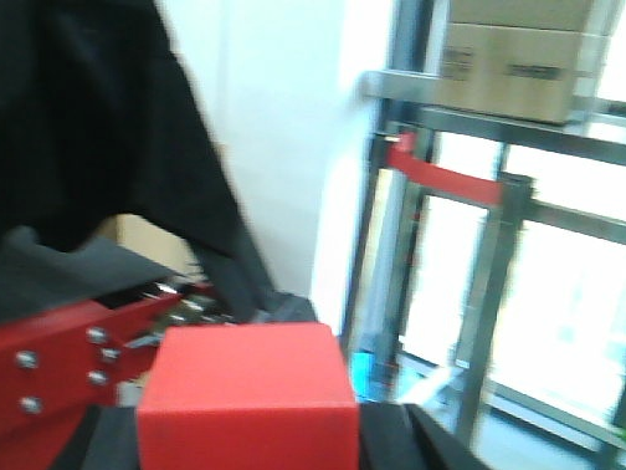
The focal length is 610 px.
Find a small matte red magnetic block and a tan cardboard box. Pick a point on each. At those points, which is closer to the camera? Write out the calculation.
Small matte red magnetic block: at (251, 454), depth ≈ 8.9 cm
Tan cardboard box: at (518, 56), depth ≈ 104.4 cm
Comparison: 8.9 < 104.4
Closer to the camera: small matte red magnetic block
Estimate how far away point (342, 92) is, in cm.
139.6
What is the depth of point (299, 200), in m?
1.498
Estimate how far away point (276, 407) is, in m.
0.087
